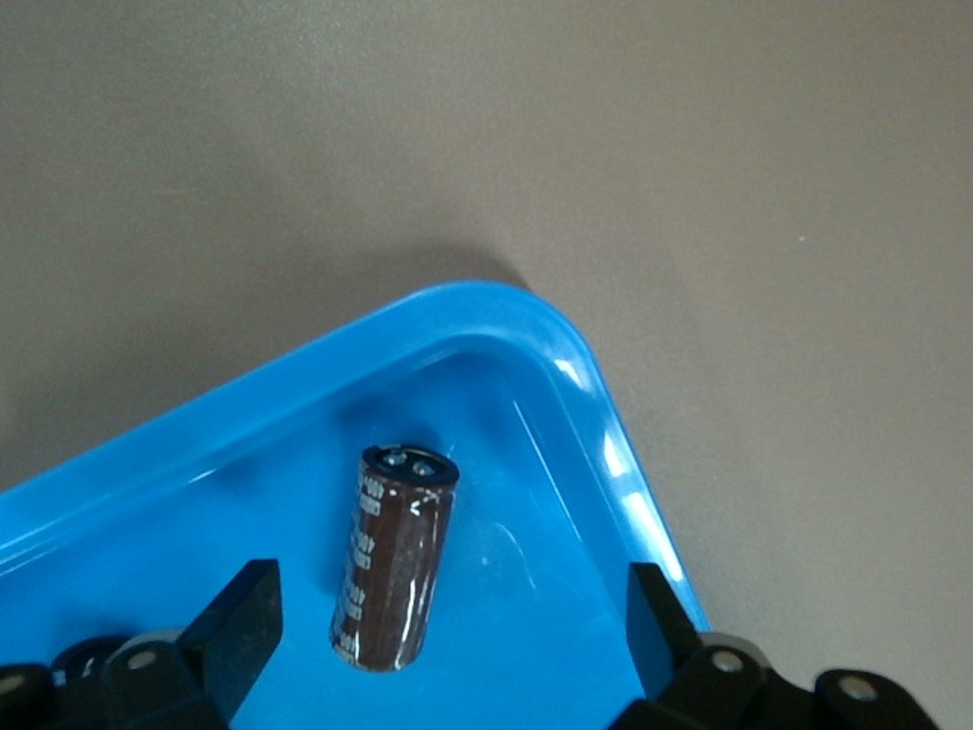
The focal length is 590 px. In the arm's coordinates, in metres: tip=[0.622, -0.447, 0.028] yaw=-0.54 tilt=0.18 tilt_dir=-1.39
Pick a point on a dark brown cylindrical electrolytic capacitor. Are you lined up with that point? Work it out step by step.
Dark brown cylindrical electrolytic capacitor: at (393, 554)
Going straight down, the gripper lands at: (448, 539)
Offset right in the image ≈ -0.015 m
Offset up in the image ≈ 0.014 m (measured parallel to the ground, though from here the point appears below the landing spot)
Image right, in the arm's axes = (cos(yaw), sin(yaw)) = (cos(-0.54), sin(-0.54)) = (0.858, -0.514)
Image up, in the arm's axes = (-sin(yaw), cos(yaw)) = (0.514, 0.858)
Move = offset right · image right + offset up · image up = -0.015 · (0.858, -0.514) + 0.014 · (0.514, 0.858) = (-0.006, 0.020) m
New position = tip + move = (0.622, -0.447) + (-0.006, 0.020) = (0.616, -0.427) m
Distance to move = √((-0.006)² + 0.020²) = 0.021 m
Lined up (within 0.02 m)? 0.021 ≥ 0.02, so no
